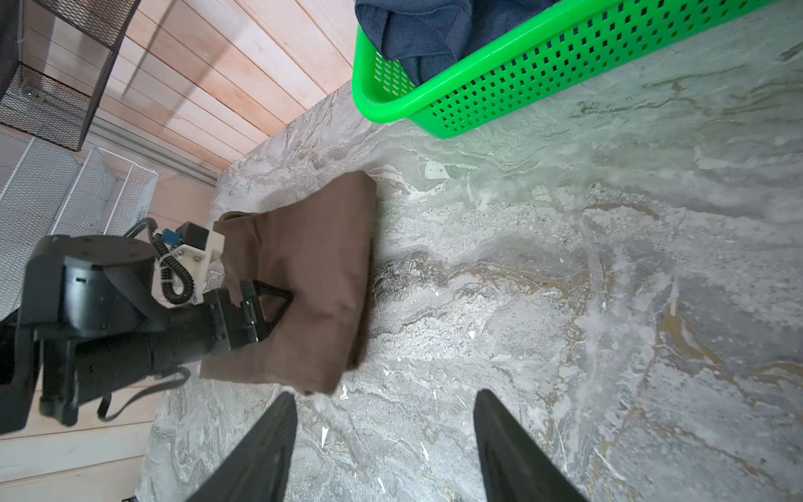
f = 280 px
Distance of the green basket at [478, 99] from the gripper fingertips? It measures 23.0cm.
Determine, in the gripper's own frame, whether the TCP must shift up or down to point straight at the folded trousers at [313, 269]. Shift down.
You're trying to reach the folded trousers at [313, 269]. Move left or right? My answer: left.
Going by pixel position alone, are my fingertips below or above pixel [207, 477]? The fingertips appear above pixel [207, 477] in the picture.
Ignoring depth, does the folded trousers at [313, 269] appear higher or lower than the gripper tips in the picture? In the picture, the folded trousers at [313, 269] appears higher than the gripper tips.
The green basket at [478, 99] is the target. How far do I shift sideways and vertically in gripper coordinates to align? It's 8.3cm right and 8.5cm up in the gripper's frame.
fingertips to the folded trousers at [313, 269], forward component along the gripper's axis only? About 23.0cm, forward only.
